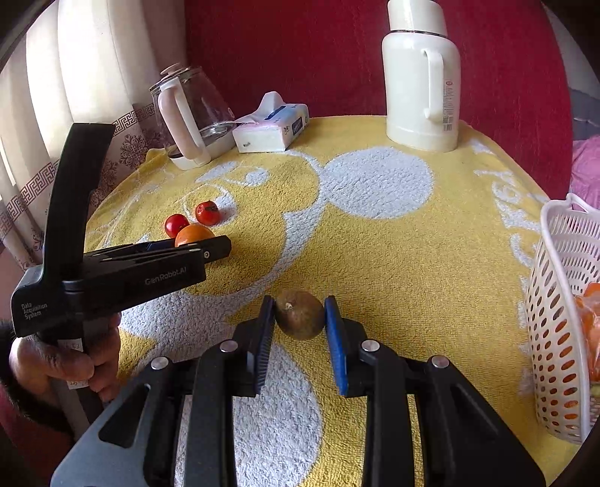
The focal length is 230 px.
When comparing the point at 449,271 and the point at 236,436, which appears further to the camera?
the point at 449,271

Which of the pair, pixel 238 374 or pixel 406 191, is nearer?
pixel 238 374

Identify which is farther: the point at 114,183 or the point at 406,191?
the point at 114,183

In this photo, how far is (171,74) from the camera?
280 mm

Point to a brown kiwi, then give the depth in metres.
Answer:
[300,314], 0.109 metres

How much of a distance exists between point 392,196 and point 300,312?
0.544 ft

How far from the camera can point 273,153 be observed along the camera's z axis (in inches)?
13.56

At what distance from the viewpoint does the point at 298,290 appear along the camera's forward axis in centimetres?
11.9

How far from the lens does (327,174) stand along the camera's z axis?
263 mm

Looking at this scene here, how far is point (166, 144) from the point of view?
374mm

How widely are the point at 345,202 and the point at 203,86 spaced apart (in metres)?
0.345

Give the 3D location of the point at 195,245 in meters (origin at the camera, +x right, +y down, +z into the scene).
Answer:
(-0.071, 0.000, 0.149)

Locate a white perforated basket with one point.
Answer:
[562, 318]

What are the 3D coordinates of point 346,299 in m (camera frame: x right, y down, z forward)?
(0.033, 0.037, 0.151)

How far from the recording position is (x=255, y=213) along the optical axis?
23.9cm

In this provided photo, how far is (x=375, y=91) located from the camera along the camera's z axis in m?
0.638

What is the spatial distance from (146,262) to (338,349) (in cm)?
9.8

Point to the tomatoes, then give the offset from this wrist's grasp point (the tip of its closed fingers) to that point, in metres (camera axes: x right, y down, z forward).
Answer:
[207,212], offset (-0.095, -0.071, 0.098)

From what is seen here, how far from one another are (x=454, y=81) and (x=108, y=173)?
94.5 centimetres

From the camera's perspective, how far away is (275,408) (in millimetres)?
108
